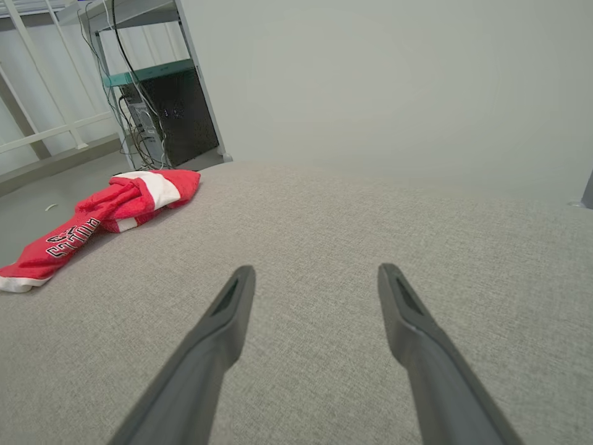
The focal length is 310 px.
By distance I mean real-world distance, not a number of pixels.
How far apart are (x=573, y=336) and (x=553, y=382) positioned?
0.120ft

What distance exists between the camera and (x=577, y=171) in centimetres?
46.5

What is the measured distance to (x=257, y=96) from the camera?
813 millimetres

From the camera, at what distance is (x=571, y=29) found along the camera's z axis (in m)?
0.39

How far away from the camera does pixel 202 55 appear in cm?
86.0

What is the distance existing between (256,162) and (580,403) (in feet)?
1.70

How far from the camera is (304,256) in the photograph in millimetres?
269

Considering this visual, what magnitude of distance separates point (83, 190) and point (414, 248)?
6.401 feet

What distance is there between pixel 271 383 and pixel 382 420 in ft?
0.21

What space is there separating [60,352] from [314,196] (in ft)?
0.91

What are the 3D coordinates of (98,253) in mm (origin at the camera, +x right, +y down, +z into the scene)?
(-224, 35, 355)

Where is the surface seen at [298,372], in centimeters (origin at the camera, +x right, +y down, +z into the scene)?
(0.1, 8.6, 17.7)

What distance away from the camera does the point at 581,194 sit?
18.69 inches

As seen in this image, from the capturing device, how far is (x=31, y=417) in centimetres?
20.1

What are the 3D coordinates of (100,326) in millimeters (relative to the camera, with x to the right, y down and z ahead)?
(-158, 84, 252)

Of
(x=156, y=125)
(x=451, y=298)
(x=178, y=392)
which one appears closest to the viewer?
(x=178, y=392)

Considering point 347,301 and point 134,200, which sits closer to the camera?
point 347,301

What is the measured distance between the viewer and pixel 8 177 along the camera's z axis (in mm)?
1701

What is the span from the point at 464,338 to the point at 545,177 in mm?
479

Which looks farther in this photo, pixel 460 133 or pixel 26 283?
pixel 460 133

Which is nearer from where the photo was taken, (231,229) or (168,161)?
(231,229)

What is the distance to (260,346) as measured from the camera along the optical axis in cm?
19.8

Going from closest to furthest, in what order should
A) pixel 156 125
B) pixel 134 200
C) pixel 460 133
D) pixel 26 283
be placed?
pixel 26 283, pixel 134 200, pixel 460 133, pixel 156 125
